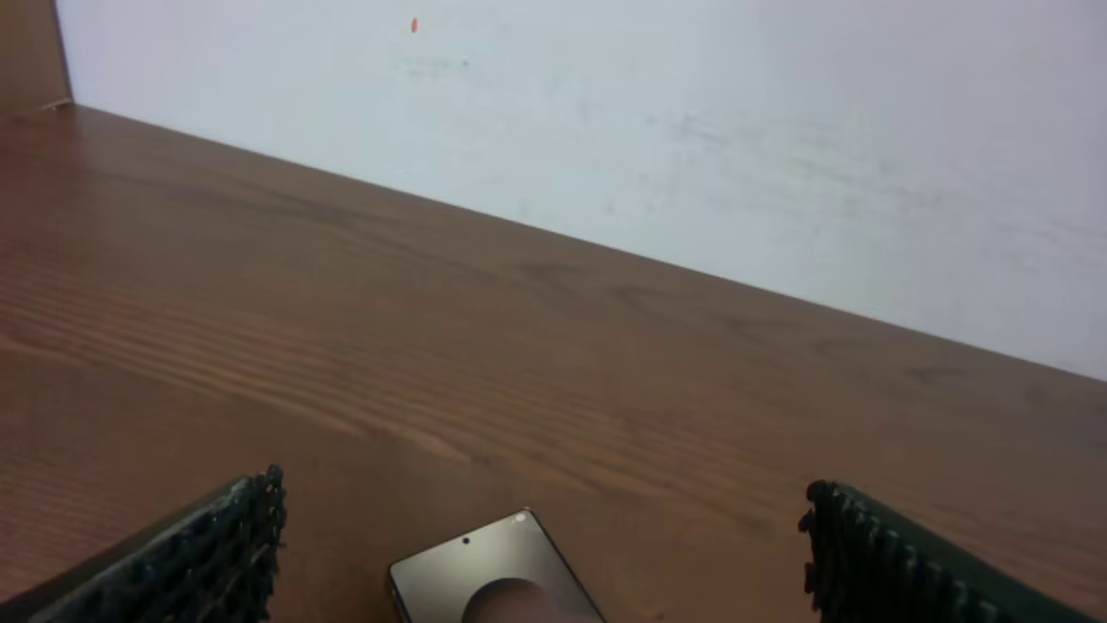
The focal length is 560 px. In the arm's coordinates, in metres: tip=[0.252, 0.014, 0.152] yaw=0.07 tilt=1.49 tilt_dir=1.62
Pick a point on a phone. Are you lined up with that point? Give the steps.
Phone: at (493, 577)
Going straight down, the gripper lands: below the picture
Error right in the picture: about 0.011 m
Error up in the picture: about 0.090 m
Picture right, in the arm's axes = (cos(yaw), sin(yaw)) = (cos(0.07), sin(0.07)) = (0.998, 0.070)
Picture up, in the arm's axes = (-sin(yaw), cos(yaw)) = (-0.070, 0.998)
Move = error right * picture right + error up * picture up = 0.011 * (0.998, 0.070) + 0.090 * (-0.070, 0.998) = (0.005, 0.091) m
Goal = tip + move = (0.252, 0.014) + (0.005, 0.091) = (0.257, 0.105) m
Distance to move = sqrt(0.005^2 + 0.091^2) = 0.091 m
Lined up (within 0.02 m)? 0.091 >= 0.02, so no
